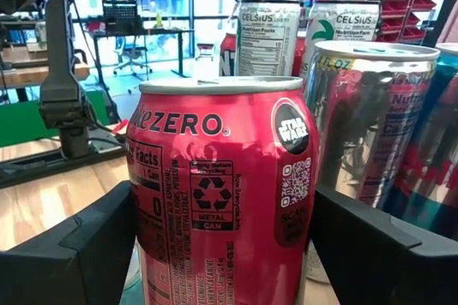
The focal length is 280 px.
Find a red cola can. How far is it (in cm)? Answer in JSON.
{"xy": [222, 140], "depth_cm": 7.0}
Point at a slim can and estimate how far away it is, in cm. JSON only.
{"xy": [342, 19], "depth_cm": 23.0}
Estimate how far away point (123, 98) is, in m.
3.437
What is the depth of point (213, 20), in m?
4.627
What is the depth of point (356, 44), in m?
0.146
